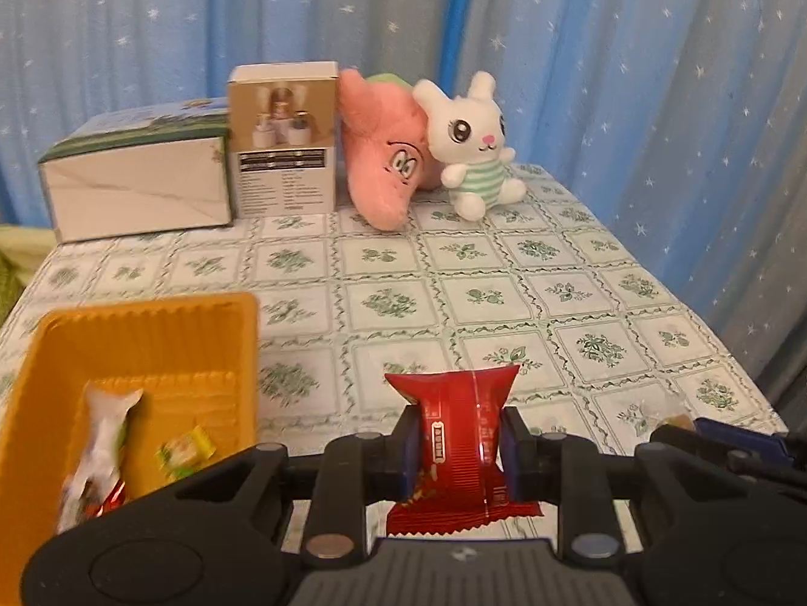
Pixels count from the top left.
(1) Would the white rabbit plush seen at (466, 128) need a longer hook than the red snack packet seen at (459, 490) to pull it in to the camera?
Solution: yes
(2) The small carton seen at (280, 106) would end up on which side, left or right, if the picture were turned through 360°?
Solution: left
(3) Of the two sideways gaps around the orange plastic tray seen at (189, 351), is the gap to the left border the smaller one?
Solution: yes
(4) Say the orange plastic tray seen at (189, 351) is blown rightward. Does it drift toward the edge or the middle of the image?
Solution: the middle
